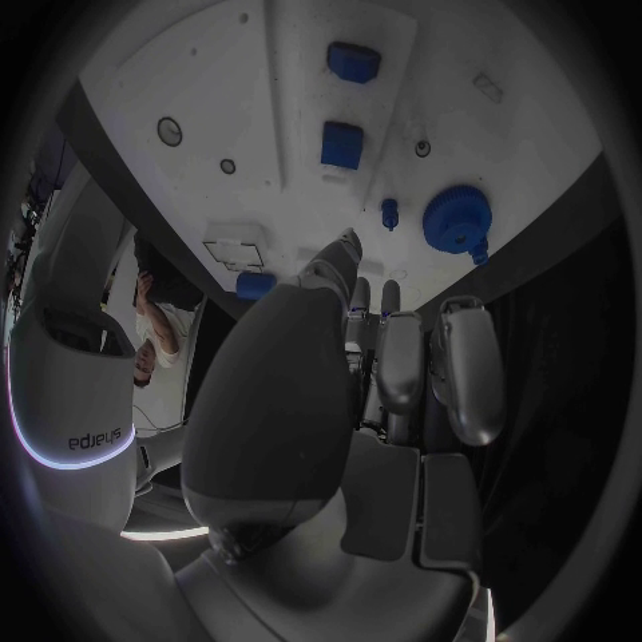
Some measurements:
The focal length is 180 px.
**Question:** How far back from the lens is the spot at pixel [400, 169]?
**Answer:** 4.1 inches, roughly.

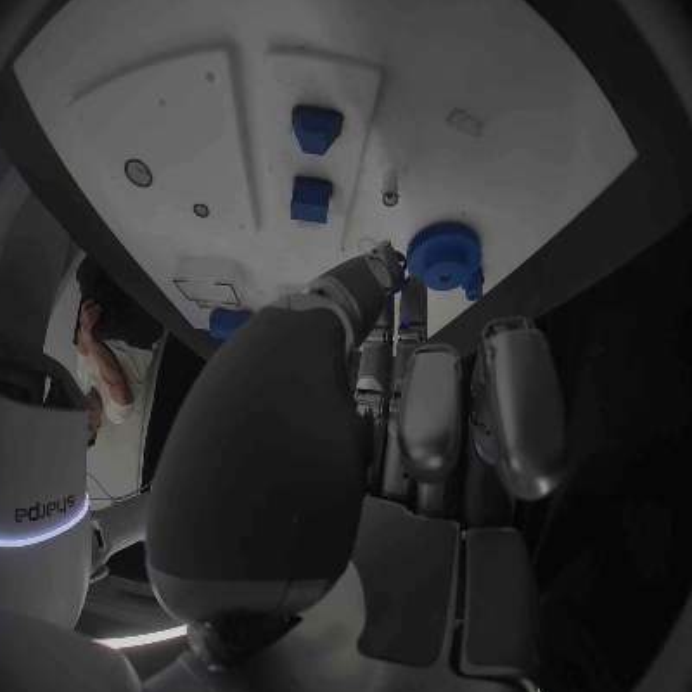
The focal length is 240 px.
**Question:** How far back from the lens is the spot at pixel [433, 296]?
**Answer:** 9.4 inches, roughly.

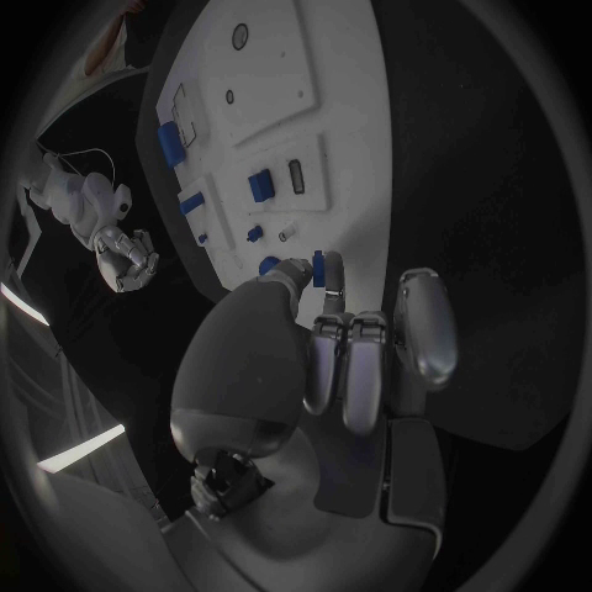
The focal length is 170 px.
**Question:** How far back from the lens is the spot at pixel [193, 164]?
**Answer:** 8.4 inches, roughly.

